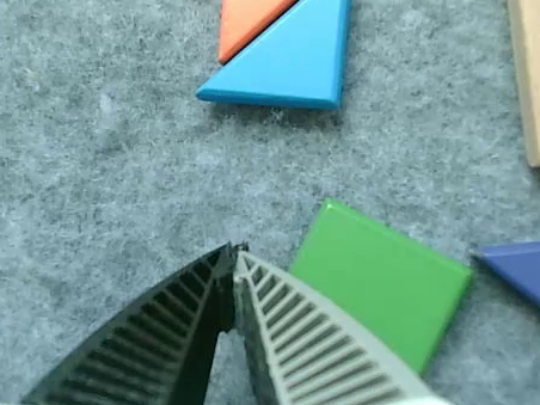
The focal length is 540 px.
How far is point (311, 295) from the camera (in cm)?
10.5
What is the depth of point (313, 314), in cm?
9.9
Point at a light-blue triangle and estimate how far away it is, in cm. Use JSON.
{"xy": [292, 65], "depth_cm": 12.5}
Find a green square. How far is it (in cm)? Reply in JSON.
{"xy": [403, 289], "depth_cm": 11.8}
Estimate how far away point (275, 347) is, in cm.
9.3
